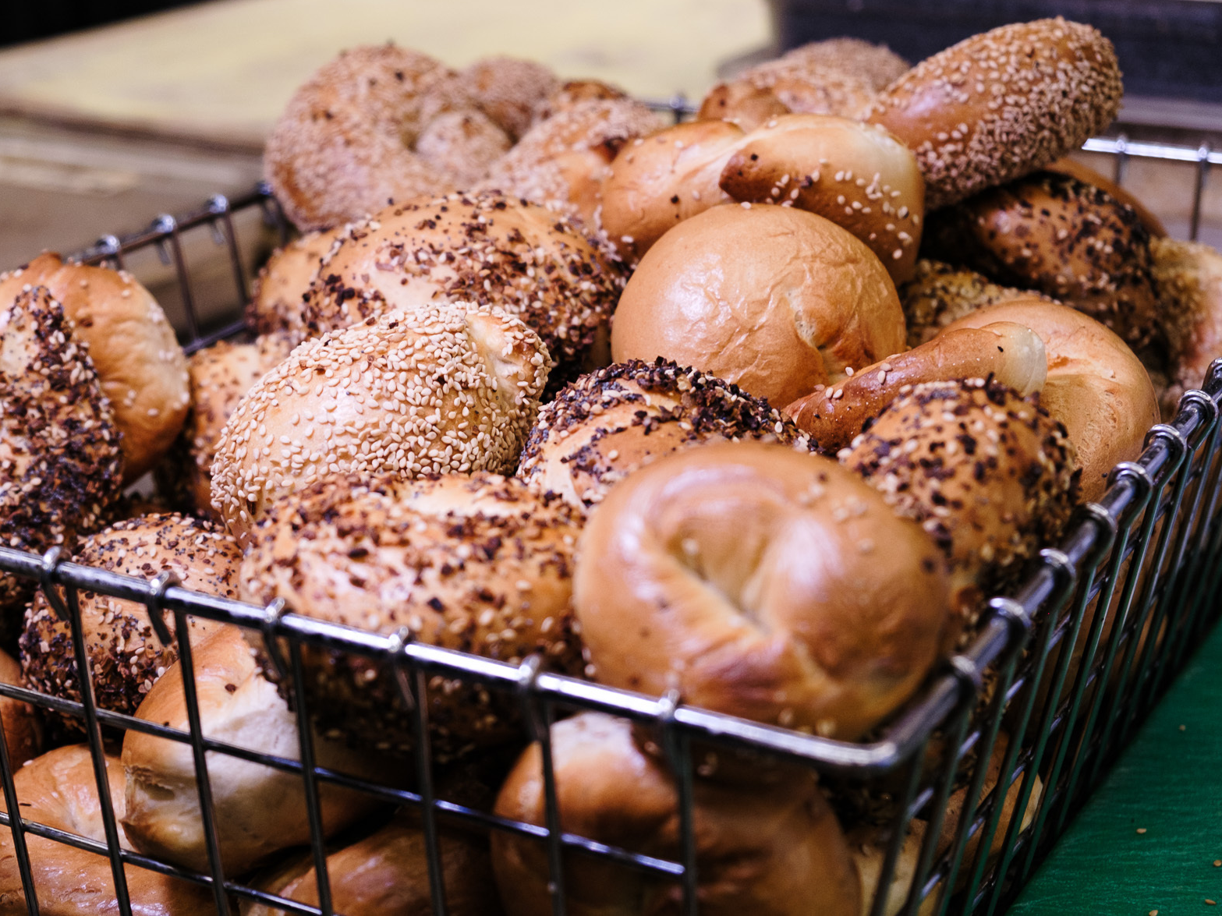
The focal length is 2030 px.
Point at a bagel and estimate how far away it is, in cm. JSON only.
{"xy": [759, 588], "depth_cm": 51.7}
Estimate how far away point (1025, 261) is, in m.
0.688
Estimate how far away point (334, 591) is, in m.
0.546
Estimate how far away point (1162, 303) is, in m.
0.711
